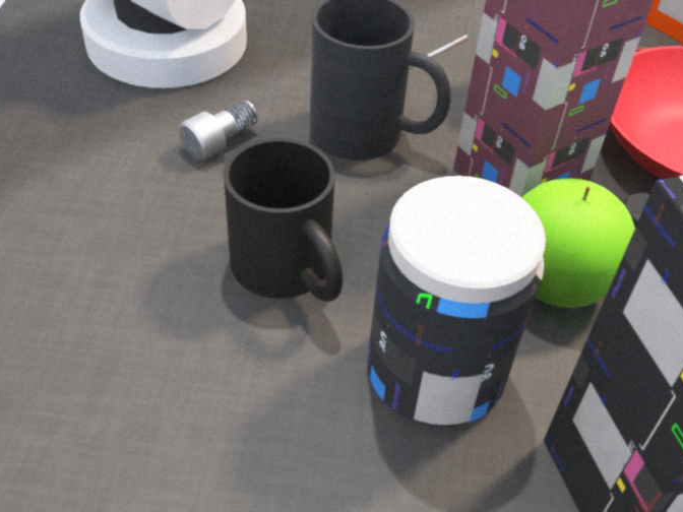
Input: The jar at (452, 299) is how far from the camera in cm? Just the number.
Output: 39.5
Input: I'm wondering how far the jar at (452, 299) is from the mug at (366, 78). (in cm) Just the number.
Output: 23.3
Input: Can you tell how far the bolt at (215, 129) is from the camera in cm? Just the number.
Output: 60.5
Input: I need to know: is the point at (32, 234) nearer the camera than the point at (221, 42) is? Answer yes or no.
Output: yes
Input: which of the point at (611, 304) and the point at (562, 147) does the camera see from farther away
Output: point at (562, 147)
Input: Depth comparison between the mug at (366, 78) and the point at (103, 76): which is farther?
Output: point at (103, 76)
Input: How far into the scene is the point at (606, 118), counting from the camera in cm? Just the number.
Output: 56.6
